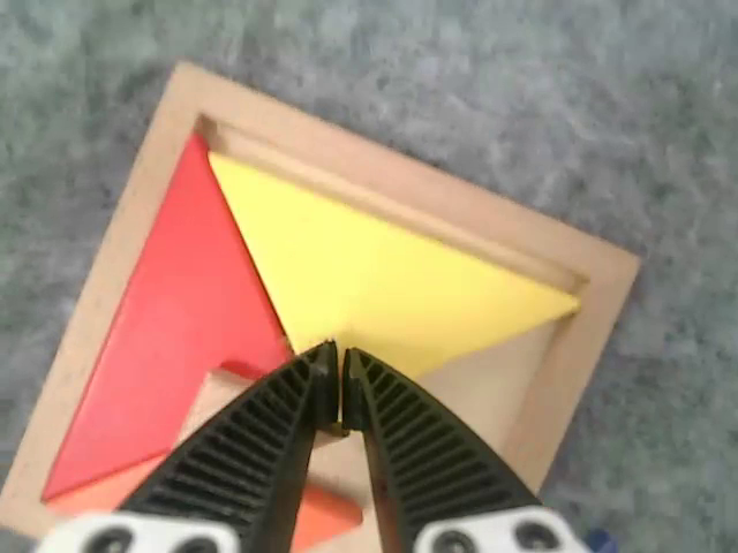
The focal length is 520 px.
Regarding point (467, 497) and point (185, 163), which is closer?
point (467, 497)

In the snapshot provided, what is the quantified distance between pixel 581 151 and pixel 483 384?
6.4cm

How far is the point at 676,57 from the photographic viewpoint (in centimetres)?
13.2

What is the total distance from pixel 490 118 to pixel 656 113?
0.04 metres

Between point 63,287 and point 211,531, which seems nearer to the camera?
point 211,531

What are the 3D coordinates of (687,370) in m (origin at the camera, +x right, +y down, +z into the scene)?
(0.085, 0.026, 0.137)

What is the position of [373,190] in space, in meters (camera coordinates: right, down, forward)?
(0.002, -0.019, 0.127)

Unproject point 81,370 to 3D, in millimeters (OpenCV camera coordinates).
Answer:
(-67, 24, 125)

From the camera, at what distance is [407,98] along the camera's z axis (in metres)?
0.13

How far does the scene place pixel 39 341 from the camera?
131 millimetres

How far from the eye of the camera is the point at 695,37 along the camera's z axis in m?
0.13

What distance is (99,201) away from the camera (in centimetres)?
13.1

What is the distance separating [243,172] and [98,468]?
7.8 centimetres

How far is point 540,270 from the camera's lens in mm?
130

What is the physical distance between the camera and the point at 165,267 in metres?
0.12

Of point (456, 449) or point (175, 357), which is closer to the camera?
point (456, 449)

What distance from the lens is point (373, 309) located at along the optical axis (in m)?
0.13

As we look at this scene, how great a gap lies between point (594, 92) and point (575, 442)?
3.55 inches

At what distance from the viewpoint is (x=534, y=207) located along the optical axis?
0.438 feet

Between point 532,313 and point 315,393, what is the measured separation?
0.181ft

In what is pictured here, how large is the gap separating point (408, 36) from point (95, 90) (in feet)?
0.26
